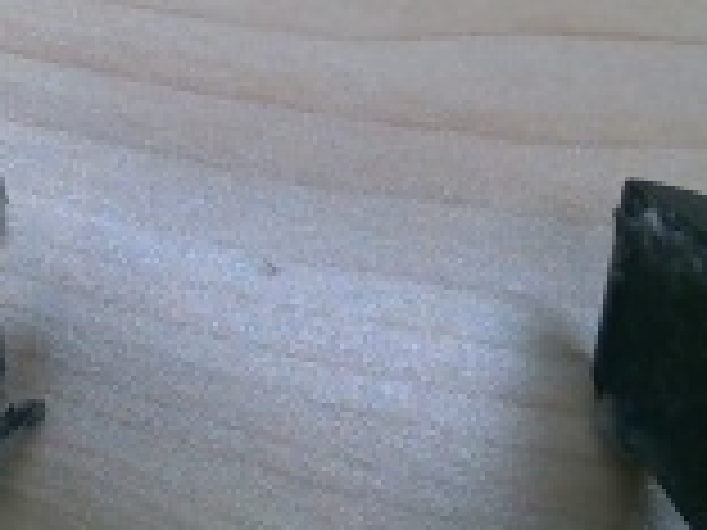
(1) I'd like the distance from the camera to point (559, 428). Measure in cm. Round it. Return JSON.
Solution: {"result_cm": 11}
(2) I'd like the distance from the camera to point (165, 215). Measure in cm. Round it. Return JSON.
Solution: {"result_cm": 11}
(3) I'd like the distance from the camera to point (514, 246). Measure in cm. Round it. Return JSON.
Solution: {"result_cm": 11}
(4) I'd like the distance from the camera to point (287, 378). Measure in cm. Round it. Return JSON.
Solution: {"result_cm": 10}
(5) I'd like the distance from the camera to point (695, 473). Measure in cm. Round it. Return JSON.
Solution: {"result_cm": 8}
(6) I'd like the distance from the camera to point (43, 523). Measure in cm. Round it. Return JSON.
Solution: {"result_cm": 9}
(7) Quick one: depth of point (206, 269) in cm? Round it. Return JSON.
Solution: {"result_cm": 11}
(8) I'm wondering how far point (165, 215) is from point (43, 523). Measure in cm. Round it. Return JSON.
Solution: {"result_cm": 4}
